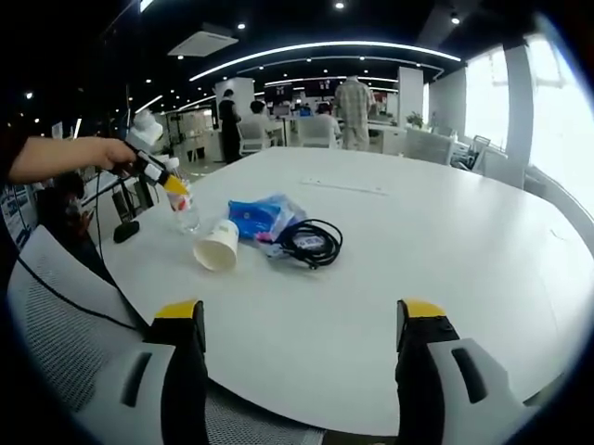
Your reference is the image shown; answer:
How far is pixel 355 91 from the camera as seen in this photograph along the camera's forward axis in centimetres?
214.0

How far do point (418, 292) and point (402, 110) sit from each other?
5.75 metres

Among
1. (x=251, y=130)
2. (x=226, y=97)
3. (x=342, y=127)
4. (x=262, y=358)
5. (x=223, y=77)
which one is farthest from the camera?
(x=223, y=77)

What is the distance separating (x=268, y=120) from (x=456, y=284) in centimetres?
319.7

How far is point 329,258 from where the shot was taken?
0.31m

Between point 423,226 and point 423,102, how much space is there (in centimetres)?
586.4

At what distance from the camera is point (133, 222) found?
0.42 meters

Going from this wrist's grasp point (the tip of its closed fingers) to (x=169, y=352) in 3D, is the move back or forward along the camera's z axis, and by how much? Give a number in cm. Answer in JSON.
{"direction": "back", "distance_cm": 7.6}

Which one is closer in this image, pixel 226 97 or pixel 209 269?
pixel 209 269

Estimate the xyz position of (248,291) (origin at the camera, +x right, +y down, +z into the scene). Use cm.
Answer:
(-7.7, 10.9, 27.1)

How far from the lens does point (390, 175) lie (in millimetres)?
696

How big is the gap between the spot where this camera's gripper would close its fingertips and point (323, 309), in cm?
13.2

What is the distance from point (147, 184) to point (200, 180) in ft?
1.10

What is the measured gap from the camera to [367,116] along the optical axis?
2352mm

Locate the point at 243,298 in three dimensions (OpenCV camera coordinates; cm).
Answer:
(-8.1, 11.7, 25.9)

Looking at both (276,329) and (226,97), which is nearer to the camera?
(276,329)

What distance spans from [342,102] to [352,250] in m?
2.61

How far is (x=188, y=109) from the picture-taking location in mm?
4862

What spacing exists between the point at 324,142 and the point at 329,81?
1.27 m

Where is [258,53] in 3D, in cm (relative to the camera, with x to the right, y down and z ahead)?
(-95.3, -381.6, 323.8)

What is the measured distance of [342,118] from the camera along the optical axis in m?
2.43

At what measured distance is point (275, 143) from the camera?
10.911ft

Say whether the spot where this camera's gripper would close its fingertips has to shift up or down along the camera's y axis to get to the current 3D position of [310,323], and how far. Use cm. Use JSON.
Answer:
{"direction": "down", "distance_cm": 7.7}

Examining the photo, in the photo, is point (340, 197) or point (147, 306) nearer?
point (147, 306)

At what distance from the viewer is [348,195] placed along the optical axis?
1.790 feet

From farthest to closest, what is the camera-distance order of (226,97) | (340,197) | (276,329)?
(226,97)
(340,197)
(276,329)

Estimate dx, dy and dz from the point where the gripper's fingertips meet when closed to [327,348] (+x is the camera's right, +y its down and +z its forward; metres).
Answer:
(0.020, 0.095, 0.063)
